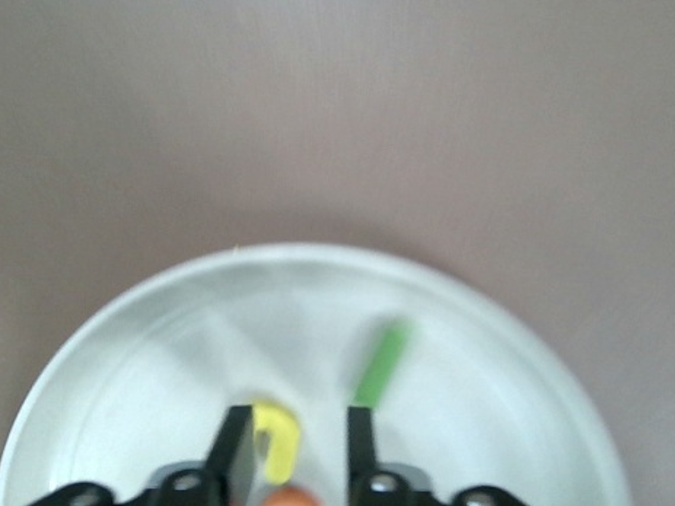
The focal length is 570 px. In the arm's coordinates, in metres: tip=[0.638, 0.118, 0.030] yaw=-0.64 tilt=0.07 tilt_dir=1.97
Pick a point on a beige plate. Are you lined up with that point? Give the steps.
Beige plate: pixel (133, 368)
Where the gripper would land: (310, 407)
Error right in the image ≈ -0.058 m
Error up in the image ≈ 0.016 m
Image right, in the arm's axes = (cos(yaw), sin(yaw)) = (cos(-0.64), sin(-0.64)) = (0.802, -0.597)
Image up, in the arm's axes = (-sin(yaw), cos(yaw)) = (0.597, 0.802)
Move = error right × image right + error up × image up = -0.058 × (0.802, -0.597) + 0.016 × (0.597, 0.802) = (-0.037, 0.047) m
Target = tip + move = (0.638, 0.118) + (-0.037, 0.047) = (0.601, 0.165) m
Length of the move = √((-0.037)² + 0.047²) = 0.060 m
Lined up (within 0.02 m)? 0.060 ≥ 0.02, so no
